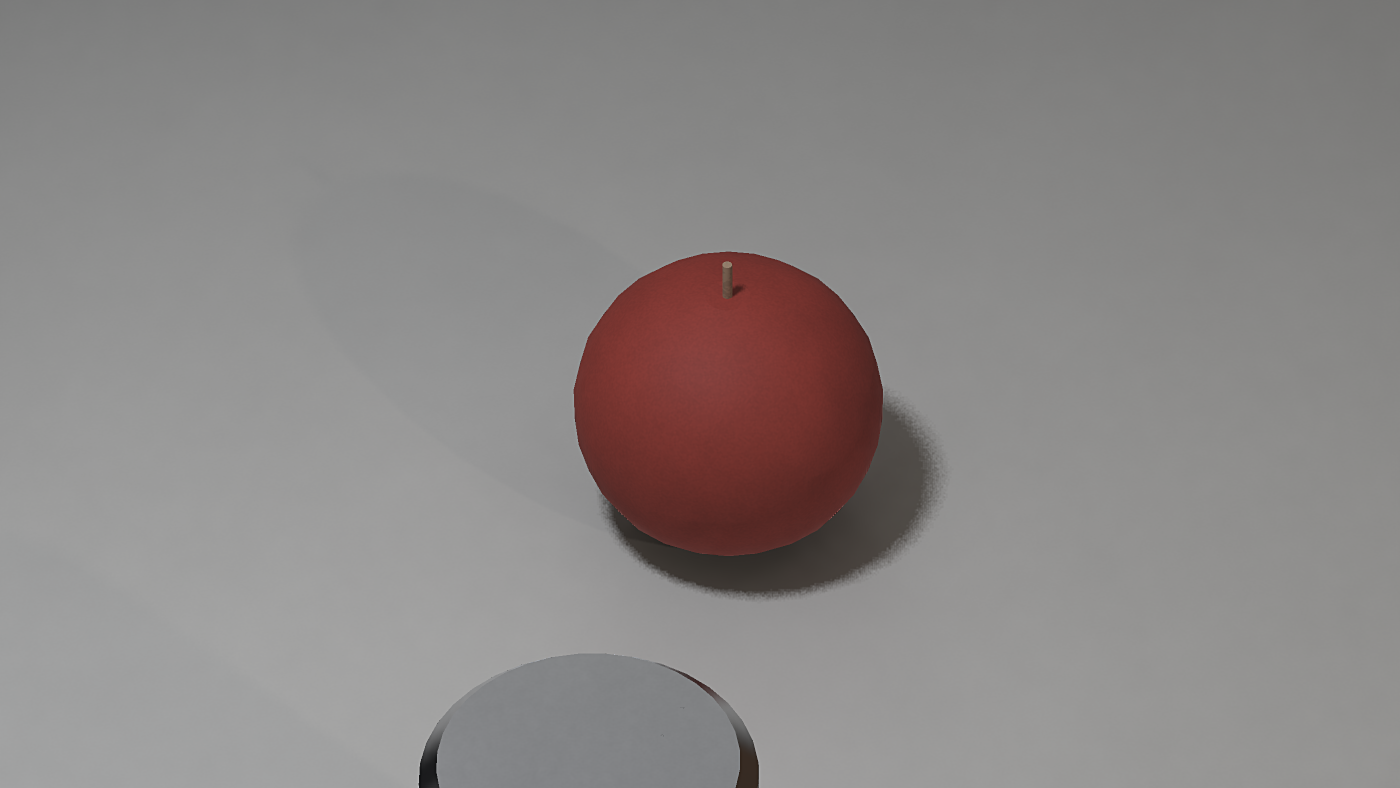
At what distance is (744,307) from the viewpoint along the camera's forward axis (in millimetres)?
1231

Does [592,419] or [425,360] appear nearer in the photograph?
[592,419]

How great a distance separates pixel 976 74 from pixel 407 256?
18.0cm

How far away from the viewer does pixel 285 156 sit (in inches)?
54.88

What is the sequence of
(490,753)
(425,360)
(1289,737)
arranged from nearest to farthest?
(490,753) < (1289,737) < (425,360)

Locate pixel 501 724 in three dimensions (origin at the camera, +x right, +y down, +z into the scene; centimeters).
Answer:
(-4.3, 7.2, 107.0)

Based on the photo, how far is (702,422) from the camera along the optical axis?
4.001 ft

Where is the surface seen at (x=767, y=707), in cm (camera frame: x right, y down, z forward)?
(1.7, 7.9, 122.8)

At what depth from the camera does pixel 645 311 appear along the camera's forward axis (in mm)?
1237

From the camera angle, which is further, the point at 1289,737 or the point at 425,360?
the point at 425,360

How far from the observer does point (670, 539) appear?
1.247 metres

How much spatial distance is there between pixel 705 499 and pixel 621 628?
4.5 cm

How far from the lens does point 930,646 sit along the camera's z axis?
124.3 cm

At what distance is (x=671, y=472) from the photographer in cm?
122.6

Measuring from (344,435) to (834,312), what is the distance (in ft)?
0.482

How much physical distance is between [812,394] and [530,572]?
9.4 centimetres

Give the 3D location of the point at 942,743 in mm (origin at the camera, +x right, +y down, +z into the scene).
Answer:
(60, 87, 1218)

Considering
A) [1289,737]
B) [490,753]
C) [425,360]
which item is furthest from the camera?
[425,360]

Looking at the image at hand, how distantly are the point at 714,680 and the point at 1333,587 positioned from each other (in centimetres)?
16.2

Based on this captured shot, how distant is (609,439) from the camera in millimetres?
1235

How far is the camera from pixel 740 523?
123.3 centimetres

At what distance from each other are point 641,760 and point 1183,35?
0.441 meters
